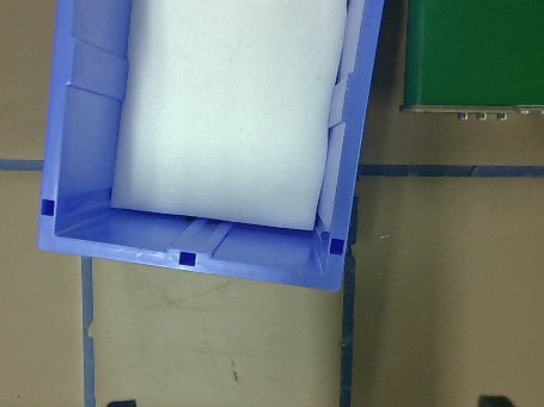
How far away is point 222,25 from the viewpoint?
44.2 centimetres

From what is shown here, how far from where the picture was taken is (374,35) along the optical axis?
343 mm

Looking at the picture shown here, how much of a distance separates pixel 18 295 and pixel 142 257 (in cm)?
21.9

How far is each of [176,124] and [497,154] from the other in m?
0.274

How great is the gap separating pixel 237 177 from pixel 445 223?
0.187 metres

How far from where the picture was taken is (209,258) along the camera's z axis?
0.364 m

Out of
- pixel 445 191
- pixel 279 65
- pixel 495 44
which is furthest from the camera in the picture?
pixel 445 191

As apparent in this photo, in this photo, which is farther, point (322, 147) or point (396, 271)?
point (396, 271)

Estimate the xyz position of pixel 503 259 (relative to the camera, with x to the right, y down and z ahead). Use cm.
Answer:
(20.3, 4.9, 48.8)

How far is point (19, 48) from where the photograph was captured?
1.593 feet

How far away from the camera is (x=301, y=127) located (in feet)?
1.476

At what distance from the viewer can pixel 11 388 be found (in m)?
0.523

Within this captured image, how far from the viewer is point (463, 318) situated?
496mm

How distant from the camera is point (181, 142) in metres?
0.453

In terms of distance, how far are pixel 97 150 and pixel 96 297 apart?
16.1 centimetres

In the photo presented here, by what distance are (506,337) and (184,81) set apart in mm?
358

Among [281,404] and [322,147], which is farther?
[281,404]

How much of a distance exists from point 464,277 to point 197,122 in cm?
26.9

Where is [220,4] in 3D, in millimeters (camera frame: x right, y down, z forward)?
(-41, -158, 441)

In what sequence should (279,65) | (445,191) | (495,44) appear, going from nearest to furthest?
(495,44) → (279,65) → (445,191)

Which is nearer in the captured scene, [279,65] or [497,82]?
[497,82]

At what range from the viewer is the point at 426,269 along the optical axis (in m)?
0.492

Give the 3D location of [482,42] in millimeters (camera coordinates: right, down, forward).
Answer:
(152, -116, 404)
